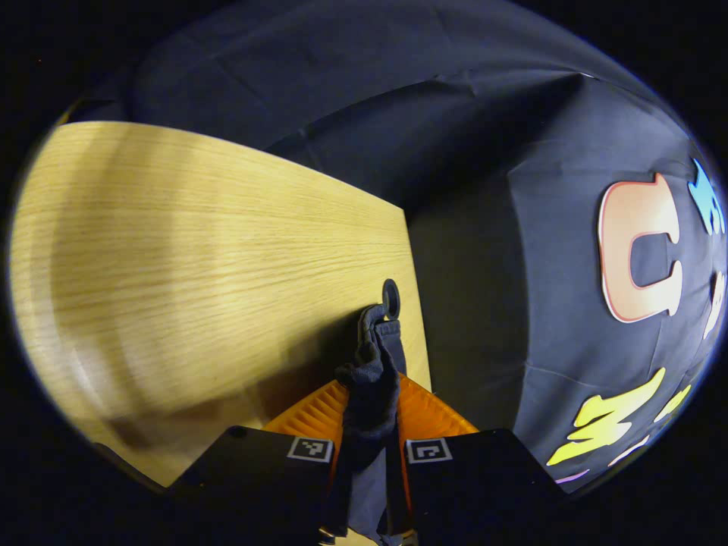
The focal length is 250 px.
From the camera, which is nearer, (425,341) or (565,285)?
(565,285)

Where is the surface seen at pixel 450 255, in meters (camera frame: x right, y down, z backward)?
(0.136, -0.031, -0.365)

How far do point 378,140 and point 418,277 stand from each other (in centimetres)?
28.7

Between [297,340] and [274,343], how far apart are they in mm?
20

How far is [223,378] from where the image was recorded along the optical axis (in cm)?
9.4

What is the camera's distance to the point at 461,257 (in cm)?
35.3

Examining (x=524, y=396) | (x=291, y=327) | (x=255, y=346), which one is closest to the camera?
(x=255, y=346)

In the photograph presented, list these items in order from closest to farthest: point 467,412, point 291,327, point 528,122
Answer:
point 291,327
point 528,122
point 467,412

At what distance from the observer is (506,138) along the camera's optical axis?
27.6 centimetres

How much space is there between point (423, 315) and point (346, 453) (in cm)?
35.7

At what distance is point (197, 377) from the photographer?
0.082m

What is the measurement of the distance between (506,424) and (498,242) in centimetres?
38.4

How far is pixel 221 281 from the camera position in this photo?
106mm

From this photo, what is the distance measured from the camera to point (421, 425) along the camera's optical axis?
79 millimetres

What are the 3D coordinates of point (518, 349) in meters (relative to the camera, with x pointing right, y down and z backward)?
(0.237, 0.134, -0.304)

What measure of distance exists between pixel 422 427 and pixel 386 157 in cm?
43.3

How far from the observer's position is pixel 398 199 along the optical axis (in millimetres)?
404

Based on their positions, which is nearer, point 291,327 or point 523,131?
point 291,327

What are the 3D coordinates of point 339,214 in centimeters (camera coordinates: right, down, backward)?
(-2.3, -6.1, -21.8)

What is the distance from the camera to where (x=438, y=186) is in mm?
360

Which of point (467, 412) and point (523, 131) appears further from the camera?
point (467, 412)

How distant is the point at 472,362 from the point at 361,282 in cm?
27.0

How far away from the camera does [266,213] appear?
13.9 cm
